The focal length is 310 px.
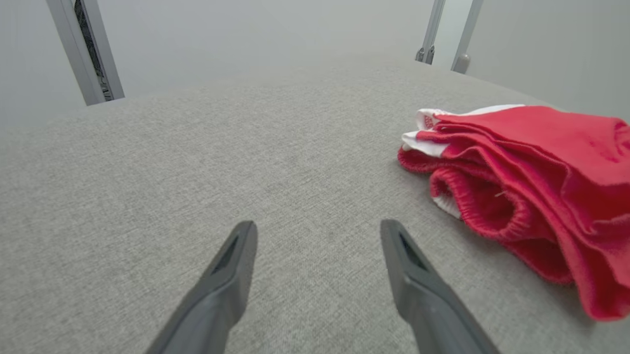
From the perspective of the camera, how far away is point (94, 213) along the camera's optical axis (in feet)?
0.542

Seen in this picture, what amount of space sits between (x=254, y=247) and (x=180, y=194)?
102mm

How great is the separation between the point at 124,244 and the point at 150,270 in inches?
0.89

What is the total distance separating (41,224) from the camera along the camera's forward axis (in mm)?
156

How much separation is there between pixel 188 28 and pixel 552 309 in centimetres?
68.1

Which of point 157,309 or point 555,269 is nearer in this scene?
point 157,309

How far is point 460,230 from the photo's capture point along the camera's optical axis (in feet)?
0.592

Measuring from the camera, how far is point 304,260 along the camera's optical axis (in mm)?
151

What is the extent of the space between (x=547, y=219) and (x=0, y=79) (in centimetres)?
66.3

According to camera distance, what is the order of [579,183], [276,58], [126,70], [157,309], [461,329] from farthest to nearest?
[276,58], [126,70], [579,183], [157,309], [461,329]

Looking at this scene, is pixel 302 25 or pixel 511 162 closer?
pixel 511 162

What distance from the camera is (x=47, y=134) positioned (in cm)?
24.1

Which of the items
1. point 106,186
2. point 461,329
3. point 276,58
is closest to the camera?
point 461,329

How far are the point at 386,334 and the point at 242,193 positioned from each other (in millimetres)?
111

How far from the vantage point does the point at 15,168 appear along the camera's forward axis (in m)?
0.197

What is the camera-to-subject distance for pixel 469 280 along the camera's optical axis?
15.2 cm

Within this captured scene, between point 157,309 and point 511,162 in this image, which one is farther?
point 511,162

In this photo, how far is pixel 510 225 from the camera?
15.9 cm

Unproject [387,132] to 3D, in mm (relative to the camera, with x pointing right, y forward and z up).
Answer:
(62, 271, 37)

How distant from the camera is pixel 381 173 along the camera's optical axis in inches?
8.58

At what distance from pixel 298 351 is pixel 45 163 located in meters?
0.202

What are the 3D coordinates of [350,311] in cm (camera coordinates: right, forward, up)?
(1.6, 13.2, -5.9)

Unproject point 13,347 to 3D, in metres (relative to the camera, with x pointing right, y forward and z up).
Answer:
(-0.111, 0.107, -0.062)
